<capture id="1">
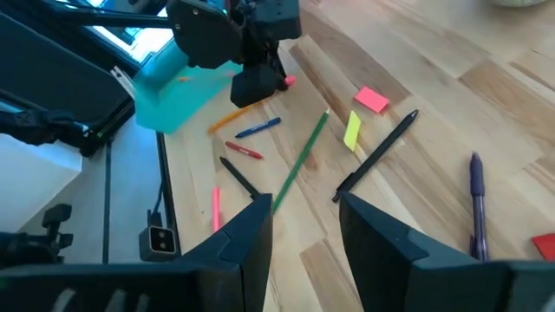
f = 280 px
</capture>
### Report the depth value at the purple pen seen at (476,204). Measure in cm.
I'd say 26.0 cm.

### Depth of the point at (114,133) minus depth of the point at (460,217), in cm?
The point at (114,133) is farther by 47.7 cm.

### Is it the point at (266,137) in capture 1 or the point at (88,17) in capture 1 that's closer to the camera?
The point at (266,137) in capture 1 is closest.

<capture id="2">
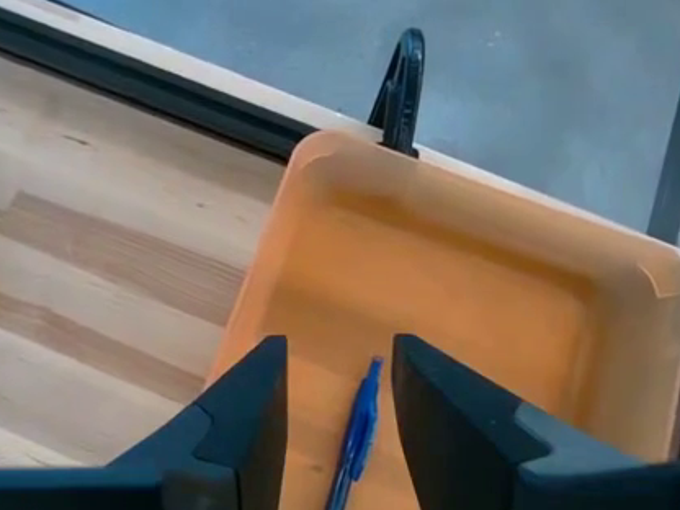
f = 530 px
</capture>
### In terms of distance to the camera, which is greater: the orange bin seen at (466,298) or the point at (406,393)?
The orange bin seen at (466,298), by depth.

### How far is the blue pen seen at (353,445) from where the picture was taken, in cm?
Depth: 26.5 cm.

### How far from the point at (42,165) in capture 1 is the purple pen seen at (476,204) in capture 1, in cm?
312.9 cm

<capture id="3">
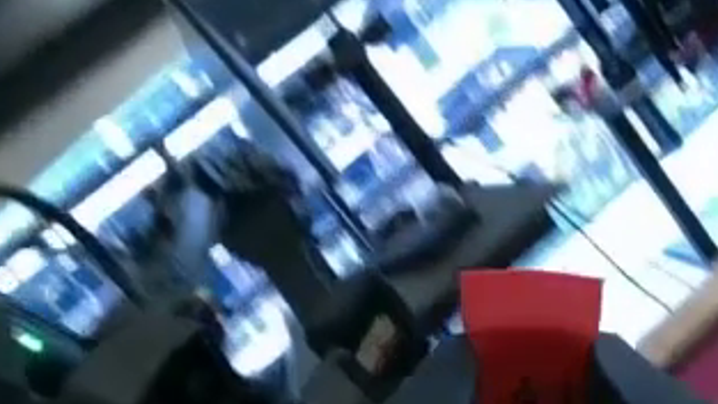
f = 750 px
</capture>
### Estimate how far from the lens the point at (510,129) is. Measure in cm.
Roughly 331.4 cm from the viewpoint.

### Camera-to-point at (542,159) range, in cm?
Looks like 331.7 cm.

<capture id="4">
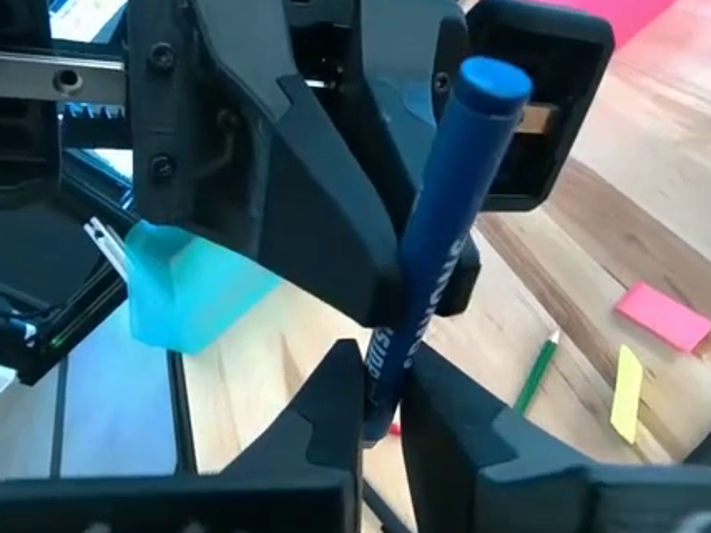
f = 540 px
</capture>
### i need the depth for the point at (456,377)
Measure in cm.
Roughly 8.7 cm from the viewpoint.

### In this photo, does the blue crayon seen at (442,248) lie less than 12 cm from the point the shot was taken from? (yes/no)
yes

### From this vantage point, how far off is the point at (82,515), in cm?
The camera is 3.4 cm from the point at (82,515).

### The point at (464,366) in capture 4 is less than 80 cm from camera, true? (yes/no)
yes

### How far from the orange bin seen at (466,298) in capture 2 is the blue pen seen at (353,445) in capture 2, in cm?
About 10.1 cm apart.

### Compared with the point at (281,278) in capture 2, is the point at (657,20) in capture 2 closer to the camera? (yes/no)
no

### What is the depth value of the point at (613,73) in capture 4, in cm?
42.2 cm, roughly.

